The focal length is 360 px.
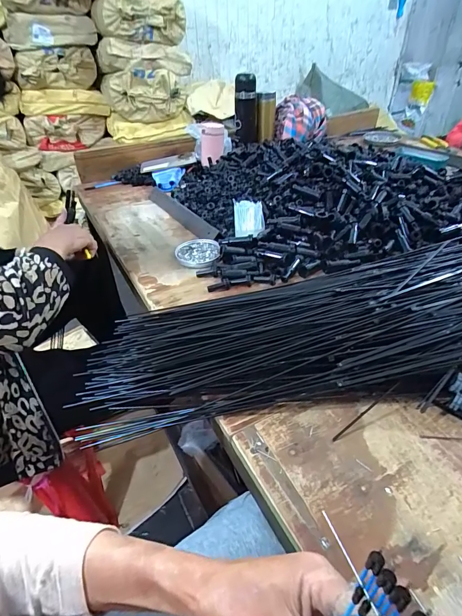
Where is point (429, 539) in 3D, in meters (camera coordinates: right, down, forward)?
(0.173, 0.202, 0.315)

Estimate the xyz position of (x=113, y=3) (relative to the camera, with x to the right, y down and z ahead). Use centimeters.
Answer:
(-52.4, -136.4, 161.8)

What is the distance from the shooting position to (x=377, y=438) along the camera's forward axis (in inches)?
15.46

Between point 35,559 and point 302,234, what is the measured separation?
1.960 feet

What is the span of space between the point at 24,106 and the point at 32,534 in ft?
6.784

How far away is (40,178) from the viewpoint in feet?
6.343

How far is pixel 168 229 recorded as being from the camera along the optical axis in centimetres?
79.8

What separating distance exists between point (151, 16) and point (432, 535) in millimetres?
2136

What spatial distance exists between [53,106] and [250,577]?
218.7cm

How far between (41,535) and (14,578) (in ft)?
0.104

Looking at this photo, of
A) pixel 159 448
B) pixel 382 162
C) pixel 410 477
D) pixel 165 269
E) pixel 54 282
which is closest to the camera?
pixel 410 477

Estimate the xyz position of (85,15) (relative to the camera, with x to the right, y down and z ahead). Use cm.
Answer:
(-67.5, -135.4, 167.2)

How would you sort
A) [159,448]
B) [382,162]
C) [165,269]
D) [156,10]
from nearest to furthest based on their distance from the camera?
1. [165,269]
2. [382,162]
3. [159,448]
4. [156,10]

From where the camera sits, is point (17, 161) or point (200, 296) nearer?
point (200, 296)

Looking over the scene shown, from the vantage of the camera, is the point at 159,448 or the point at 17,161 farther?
the point at 17,161

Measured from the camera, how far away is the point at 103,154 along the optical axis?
3.257ft

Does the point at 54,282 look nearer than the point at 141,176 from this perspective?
Yes

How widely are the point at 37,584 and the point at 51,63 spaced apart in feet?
6.990

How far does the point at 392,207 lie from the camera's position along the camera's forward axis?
0.717 meters

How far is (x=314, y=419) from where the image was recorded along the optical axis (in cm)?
41.3

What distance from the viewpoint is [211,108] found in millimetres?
1946

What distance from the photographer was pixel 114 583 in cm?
26.2

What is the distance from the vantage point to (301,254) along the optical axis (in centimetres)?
65.2
